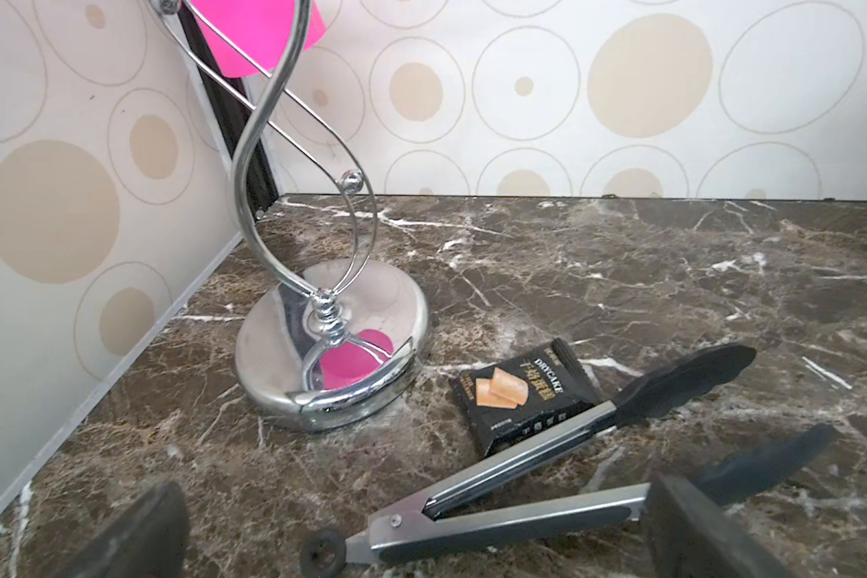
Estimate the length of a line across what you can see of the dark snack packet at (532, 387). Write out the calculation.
Physical span ≈ 8.0 cm
Edges: (467, 418), (580, 365)
Span in pixels = √((580 - 467)² + (418 - 365)²) = 125 px
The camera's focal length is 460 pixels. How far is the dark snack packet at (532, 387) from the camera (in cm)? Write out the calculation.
Distance = focal length · physical span / span in pixels = 460 · 8.0 / 125 = 29.4 cm
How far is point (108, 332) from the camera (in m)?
0.406
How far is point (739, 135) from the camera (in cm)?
43.3
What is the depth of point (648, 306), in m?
0.336
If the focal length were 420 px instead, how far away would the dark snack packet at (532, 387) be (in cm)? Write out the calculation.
Distance = focal length · physical span / span in pixels = 420 · 8.0 / 125 = 26.9 cm
